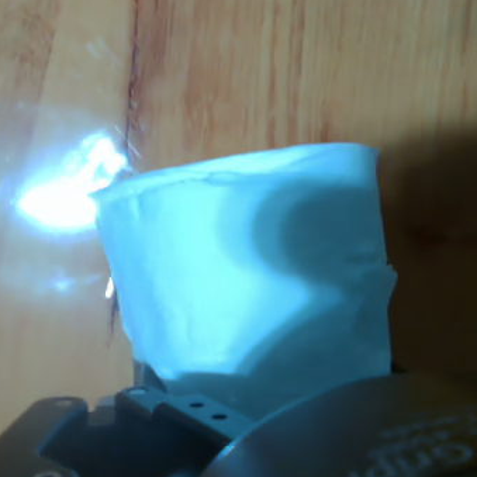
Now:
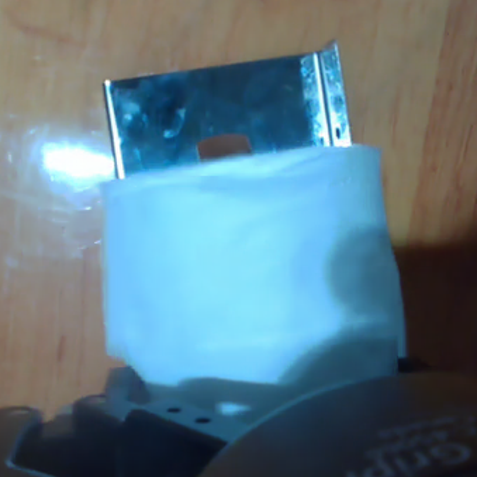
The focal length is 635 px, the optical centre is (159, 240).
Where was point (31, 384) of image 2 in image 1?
out of view
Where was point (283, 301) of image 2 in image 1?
out of view
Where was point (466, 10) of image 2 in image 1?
out of view
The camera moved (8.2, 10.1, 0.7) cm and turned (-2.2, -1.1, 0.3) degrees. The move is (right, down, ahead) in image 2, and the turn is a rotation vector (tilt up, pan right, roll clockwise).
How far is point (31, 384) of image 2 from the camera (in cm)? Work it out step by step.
Match in image 1: out of view, so can't triangulate
Depth ≈ 30.7 cm
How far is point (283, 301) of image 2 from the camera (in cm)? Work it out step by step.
Match in image 1: out of view, so can't triangulate
Depth ≈ 19.9 cm
